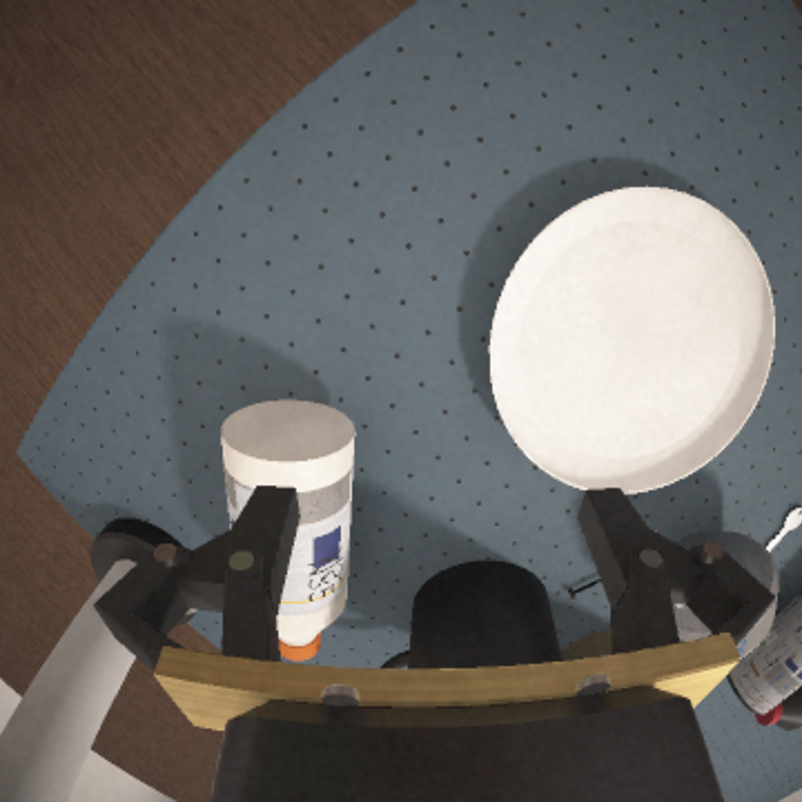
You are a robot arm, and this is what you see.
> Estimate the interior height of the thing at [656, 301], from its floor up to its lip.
~1 centimetre
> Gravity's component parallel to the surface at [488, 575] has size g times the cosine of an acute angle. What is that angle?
~0°
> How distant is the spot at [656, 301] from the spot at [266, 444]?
~19 centimetres
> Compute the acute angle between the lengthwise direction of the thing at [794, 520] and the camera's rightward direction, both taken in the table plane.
~51°
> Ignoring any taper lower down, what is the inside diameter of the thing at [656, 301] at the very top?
~15 centimetres
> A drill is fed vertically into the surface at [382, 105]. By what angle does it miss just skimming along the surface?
~90°
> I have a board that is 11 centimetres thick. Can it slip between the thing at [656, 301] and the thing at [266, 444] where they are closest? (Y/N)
N
